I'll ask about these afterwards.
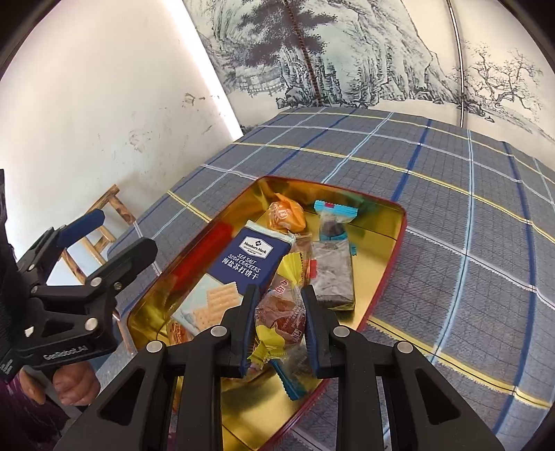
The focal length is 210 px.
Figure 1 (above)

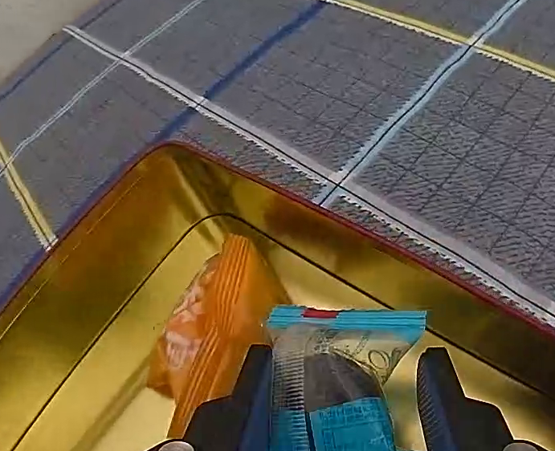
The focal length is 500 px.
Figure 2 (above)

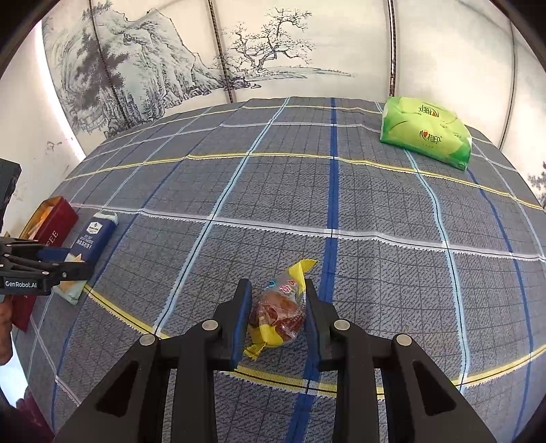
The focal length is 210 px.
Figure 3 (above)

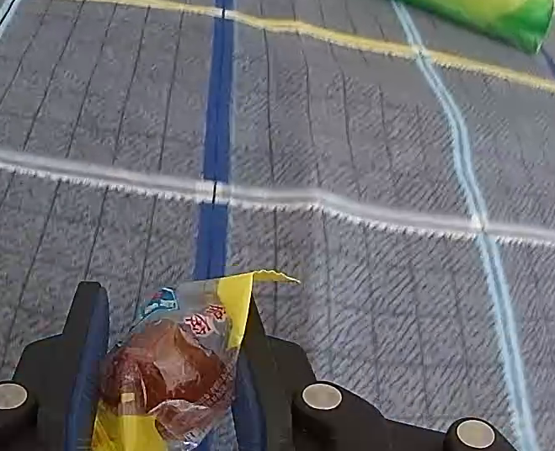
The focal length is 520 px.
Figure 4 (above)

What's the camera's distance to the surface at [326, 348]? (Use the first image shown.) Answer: About 6.9 centimetres.
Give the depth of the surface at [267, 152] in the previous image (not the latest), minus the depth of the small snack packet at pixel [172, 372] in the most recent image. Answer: 15.8 centimetres.
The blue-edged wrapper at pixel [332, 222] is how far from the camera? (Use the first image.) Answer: About 19.6 centimetres.
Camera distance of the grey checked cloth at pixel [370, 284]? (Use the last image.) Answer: About 16.6 centimetres.
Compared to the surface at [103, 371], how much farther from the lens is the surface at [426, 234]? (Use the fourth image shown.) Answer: About 9.0 centimetres.
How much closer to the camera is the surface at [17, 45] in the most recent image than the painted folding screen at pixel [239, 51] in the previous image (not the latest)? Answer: 24.8 centimetres.
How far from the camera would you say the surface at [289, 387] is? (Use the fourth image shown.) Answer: About 8.6 centimetres.
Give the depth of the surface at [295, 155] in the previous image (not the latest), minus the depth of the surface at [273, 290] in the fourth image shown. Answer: 7.9 centimetres.
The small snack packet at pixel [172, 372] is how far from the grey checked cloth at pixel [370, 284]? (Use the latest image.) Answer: About 9.0 centimetres.
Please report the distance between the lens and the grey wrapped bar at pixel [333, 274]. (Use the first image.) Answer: About 16.3 centimetres.
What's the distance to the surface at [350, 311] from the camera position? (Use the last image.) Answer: About 15.8 centimetres.
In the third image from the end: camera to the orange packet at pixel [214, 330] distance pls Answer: About 14.1 centimetres.
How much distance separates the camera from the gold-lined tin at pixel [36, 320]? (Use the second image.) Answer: About 16.6 centimetres.
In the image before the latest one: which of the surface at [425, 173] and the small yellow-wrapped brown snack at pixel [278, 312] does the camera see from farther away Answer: The surface at [425, 173].
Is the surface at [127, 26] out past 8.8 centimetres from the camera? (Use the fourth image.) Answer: Yes.
